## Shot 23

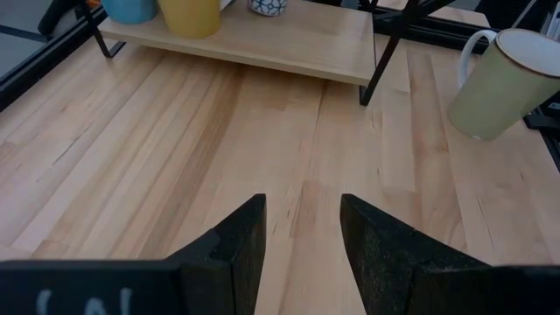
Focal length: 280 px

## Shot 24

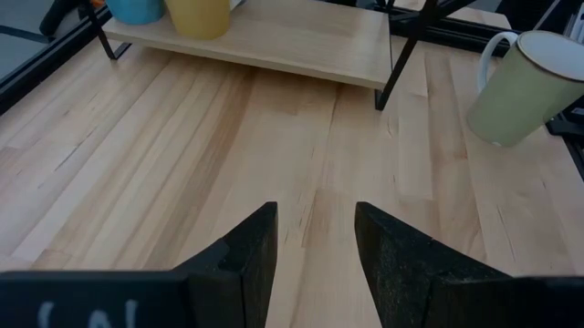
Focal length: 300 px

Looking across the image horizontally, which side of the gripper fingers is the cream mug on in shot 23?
right

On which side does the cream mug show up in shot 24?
right

